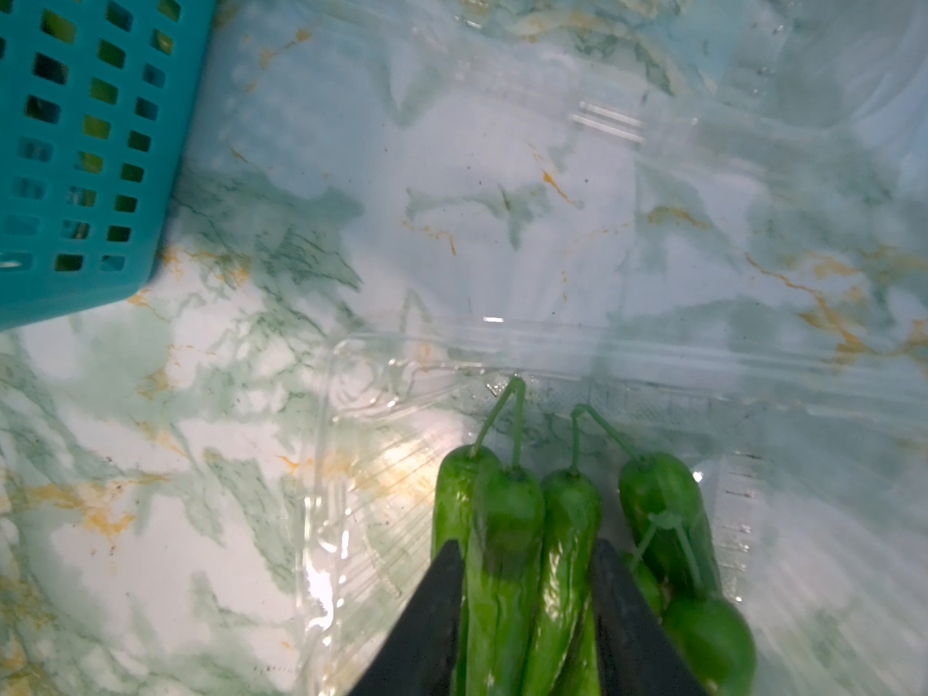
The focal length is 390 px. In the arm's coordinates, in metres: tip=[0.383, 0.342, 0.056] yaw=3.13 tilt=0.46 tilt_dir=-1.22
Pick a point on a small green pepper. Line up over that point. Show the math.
Small green pepper: pixel (507, 525)
Where the gripper would land: (519, 543)
Gap right in the picture ≈ -0.003 m
Gap up in the picture ≈ 0.003 m
Picture right, in the arm's axes = (cos(yaw), sin(yaw)) = (cos(3.13), sin(3.13)) = (-1.000, 0.012)
Picture up, in the arm's axes = (-sin(yaw), cos(yaw)) = (-0.012, -1.000)
Move = gap right · picture right + gap up · picture up = -0.003 · (-1.000, 0.012) + 0.003 · (-0.012, -1.000) = (0.003, -0.003) m
Goal = tip + move = (0.383, 0.342) + (0.003, -0.003) = (0.386, 0.339) m
Distance to move = √(0.003² + (-0.003)²) = 0.004 m
Lined up to begin with (within 0.02 m)? 0.004 < 0.02, so yes
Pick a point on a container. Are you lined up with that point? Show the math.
Container: pixel (847, 489)
Where the gripper would land: (519, 543)
Gap right in the picture ≈ 0.098 m
Gap up in the picture ≈ 0.007 m
Picture right, in the arm's axes = (cos(yaw), sin(yaw)) = (cos(3.13), sin(3.13)) = (-1.000, 0.012)
Picture up, in the arm's axes = (-sin(yaw), cos(yaw)) = (-0.012, -1.000)
Move = gap right · picture right + gap up · picture up = 0.098 · (-1.000, 0.012) + 0.007 · (-0.012, -1.000) = (-0.098, -0.006) m
Goal = tip + move = (0.383, 0.342) + (-0.098, -0.006) = (0.285, 0.336) m
Distance to move = √((-0.098)² + (-0.006)²) = 0.098 m
Lined up (within 0.02 m)? 0.098 ≥ 0.02, so no
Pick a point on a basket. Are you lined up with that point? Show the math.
Basket: pixel (66, 80)
Where the gripper would land: (519, 543)
Gap right in the picture ≈ -0.132 m
Gap up in the picture ≈ 0.119 m
Picture right, in the arm's axes = (cos(yaw), sin(yaw)) = (cos(3.13), sin(3.13)) = (-1.000, 0.012)
Picture up, in the arm's axes = (-sin(yaw), cos(yaw)) = (-0.012, -1.000)
Move = gap right · picture right + gap up · picture up = -0.132 · (-1.000, 0.012) + 0.119 · (-0.012, -1.000) = (0.131, -0.121) m
Goal = tip + move = (0.383, 0.342) + (0.131, -0.121) = (0.514, 0.221) m
Distance to move = √(0.131² + (-0.121)²) = 0.178 m
Lined up (within 0.02 m)? 0.178 ≥ 0.02, so no
